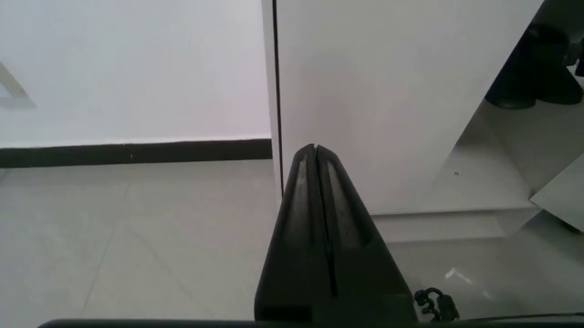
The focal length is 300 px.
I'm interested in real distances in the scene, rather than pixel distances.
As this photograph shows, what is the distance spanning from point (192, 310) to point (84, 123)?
425 mm

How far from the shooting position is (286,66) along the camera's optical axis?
0.267 meters

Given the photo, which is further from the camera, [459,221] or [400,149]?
[459,221]

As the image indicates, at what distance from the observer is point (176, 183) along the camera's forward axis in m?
0.646

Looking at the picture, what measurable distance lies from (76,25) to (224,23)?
231 millimetres

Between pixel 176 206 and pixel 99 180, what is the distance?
192mm

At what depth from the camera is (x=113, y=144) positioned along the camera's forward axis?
633 mm

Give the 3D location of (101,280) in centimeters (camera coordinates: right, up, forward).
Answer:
(-33.7, -20.3, 52.8)

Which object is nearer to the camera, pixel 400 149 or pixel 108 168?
pixel 400 149

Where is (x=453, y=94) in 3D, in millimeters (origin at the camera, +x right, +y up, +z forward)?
(165, 74, 297)

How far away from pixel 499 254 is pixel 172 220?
0.641 meters

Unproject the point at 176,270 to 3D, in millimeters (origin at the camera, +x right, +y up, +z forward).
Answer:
(-206, -188, 539)

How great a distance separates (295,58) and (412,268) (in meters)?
0.460

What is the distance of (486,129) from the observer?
0.569 metres

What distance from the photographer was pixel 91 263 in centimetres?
54.5

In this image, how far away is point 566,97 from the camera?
0.343 metres

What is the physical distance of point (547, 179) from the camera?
45.0cm

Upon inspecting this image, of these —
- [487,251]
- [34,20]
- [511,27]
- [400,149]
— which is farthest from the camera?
[487,251]

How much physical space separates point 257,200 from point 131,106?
1.011 ft

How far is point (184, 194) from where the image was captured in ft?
2.071

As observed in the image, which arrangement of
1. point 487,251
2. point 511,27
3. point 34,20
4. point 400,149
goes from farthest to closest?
point 487,251 > point 34,20 > point 400,149 > point 511,27

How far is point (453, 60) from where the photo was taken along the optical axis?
0.270 m

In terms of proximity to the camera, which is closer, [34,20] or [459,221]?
[34,20]
